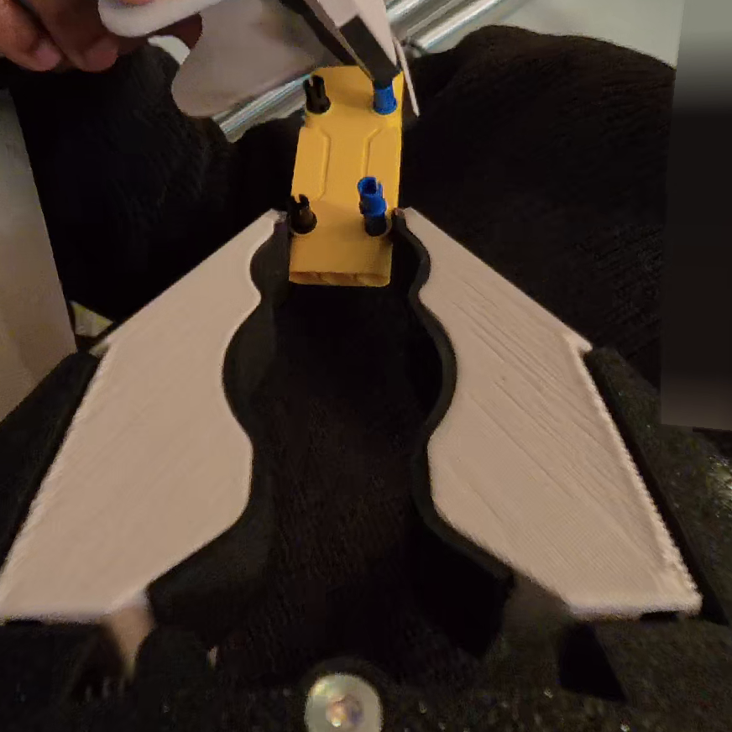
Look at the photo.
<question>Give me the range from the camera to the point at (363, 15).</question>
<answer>about 0.141 m</answer>
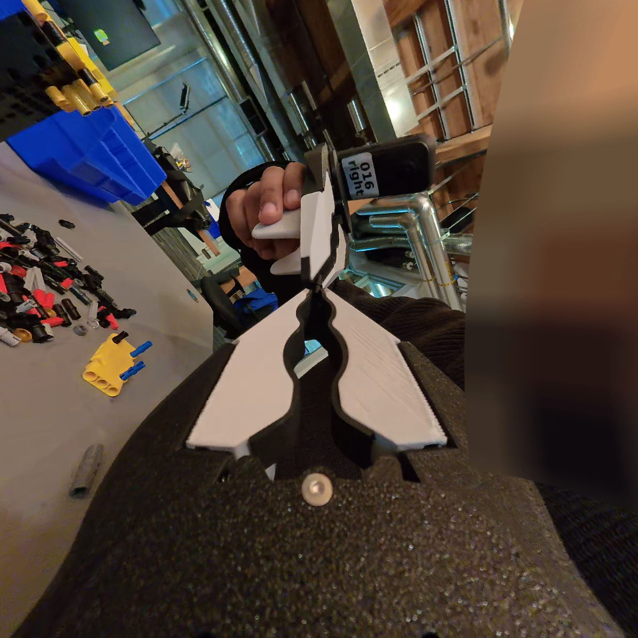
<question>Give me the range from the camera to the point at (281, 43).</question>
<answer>about 3.754 m</answer>
